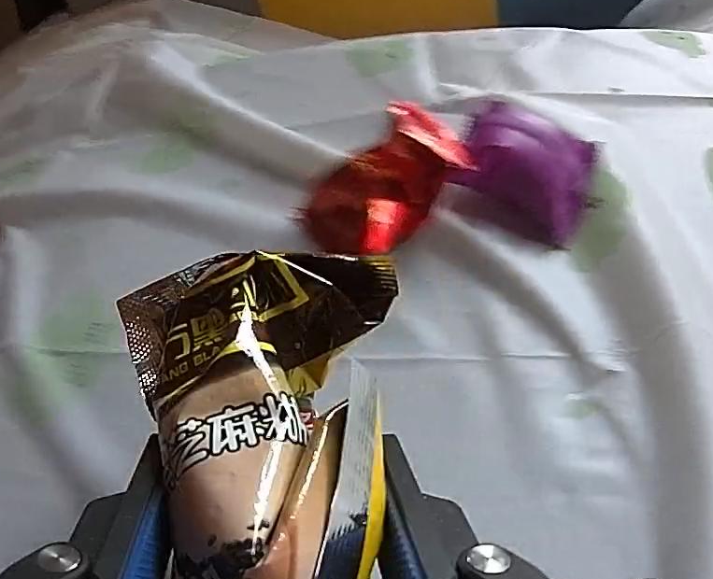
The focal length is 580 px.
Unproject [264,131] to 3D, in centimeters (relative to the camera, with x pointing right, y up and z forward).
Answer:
(-4.6, 8.2, 28.7)

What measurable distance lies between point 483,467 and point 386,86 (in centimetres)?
23.8

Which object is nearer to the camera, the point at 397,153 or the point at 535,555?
the point at 535,555

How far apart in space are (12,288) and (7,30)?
4.496 ft

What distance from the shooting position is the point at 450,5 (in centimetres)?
79.4

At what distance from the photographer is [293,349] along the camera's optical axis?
0.356 ft

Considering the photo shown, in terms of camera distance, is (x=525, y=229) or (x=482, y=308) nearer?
(x=482, y=308)

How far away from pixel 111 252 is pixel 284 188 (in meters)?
0.086

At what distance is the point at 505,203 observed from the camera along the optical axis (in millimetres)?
225

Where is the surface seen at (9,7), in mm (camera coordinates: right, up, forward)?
(-857, 741, 1143)

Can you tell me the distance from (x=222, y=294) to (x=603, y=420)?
116mm

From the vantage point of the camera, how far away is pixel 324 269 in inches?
4.52

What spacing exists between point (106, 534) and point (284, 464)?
0.030 metres

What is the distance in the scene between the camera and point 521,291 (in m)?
0.195

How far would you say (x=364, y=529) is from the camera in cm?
8.3

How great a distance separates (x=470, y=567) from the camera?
0.245 feet

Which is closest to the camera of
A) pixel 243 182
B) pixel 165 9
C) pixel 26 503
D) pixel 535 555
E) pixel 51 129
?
pixel 535 555

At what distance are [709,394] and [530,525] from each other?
0.073 meters

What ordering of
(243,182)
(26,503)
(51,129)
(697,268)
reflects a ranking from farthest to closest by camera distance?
(51,129) > (243,182) > (697,268) > (26,503)

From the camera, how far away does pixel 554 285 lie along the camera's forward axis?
0.643 ft

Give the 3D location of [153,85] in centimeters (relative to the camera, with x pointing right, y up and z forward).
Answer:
(-13.4, 14.0, 35.4)

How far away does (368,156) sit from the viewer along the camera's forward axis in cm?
21.5

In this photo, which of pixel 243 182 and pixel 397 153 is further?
pixel 243 182
